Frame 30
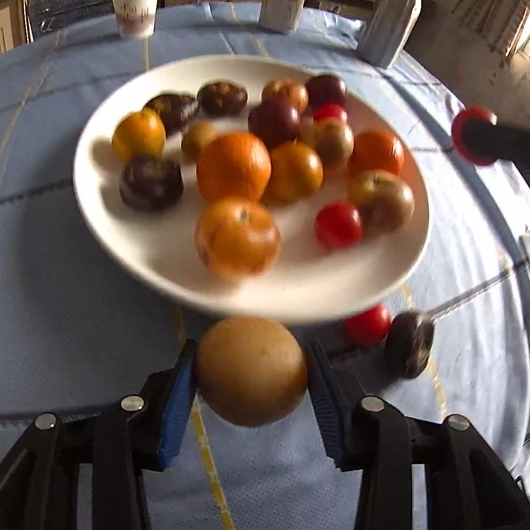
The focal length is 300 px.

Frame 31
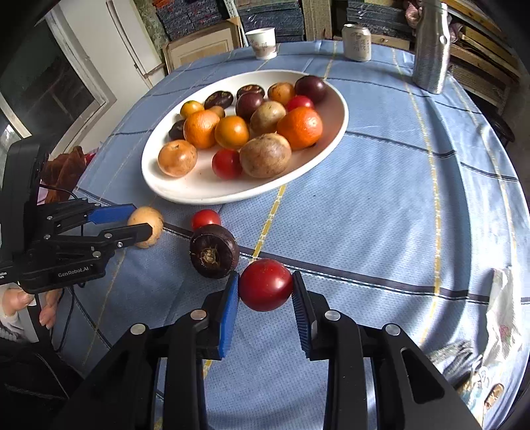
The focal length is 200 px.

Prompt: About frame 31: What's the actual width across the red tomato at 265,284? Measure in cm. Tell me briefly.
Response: I'd put it at 3.0 cm.

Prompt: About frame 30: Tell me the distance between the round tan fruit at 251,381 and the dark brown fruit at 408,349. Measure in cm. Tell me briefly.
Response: Looks like 10.0 cm.

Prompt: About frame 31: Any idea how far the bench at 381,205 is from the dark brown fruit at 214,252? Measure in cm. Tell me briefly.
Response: Roughly 14.7 cm.

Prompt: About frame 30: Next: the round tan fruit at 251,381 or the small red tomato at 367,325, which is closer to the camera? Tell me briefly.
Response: The round tan fruit is in front.

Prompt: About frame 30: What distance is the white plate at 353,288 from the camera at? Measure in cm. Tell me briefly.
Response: 16.3 cm, roughly.

